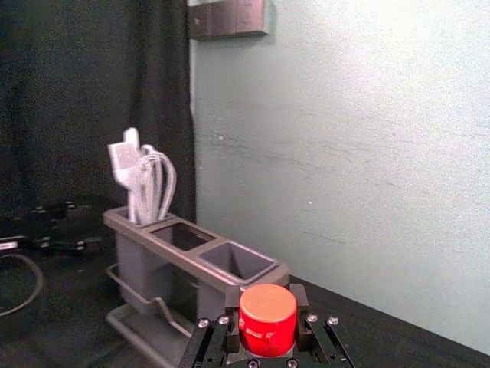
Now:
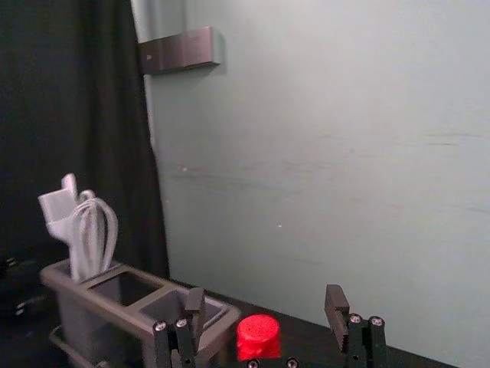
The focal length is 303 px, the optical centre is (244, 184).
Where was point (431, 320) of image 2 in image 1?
[450, 309]
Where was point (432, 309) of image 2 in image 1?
[453, 299]
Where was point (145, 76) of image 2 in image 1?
[191, 41]
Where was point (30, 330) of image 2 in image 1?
[81, 266]
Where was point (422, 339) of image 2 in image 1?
[437, 325]
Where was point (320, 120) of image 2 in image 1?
[365, 101]
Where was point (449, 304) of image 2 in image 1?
[472, 296]
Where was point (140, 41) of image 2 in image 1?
[190, 3]
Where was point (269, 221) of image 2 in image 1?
[300, 197]
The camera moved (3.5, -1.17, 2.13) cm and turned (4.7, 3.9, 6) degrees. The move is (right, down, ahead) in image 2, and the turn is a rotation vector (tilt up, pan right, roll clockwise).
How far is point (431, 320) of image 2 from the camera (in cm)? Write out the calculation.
Match in image 1: (450, 309)
Lens distortion: small
With the camera's turn undone = (450, 309) rotated by (-4.7, -3.9, -6) degrees = (440, 311)
Disparity in x = 440 - 431 = 9 px, too small to triangulate
Depth ≈ 67.3 cm
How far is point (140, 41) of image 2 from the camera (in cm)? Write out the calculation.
Match in image 1: (190, 3)
Lens distortion: small
With the camera's turn undone = (190, 3) rotated by (-4.7, -3.9, -6) degrees = (154, 40)
Disparity in x = 154 - 140 = 14 px
Pixels from centre = 154 - 244 = -90 px
Depth = (focal length · move right - pixels from centre · move ahead) / disparity = (303 · 3.5 - (-90) · 2.13) / 14 = (1060.5 - (-191.7)) / 14 = 1252.2 / 14 = 89.4 cm
